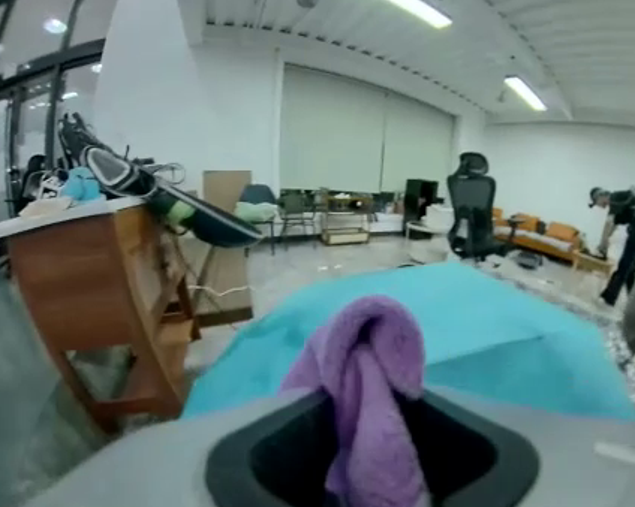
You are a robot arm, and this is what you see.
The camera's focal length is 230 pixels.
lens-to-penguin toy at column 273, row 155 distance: not in view
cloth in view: yep
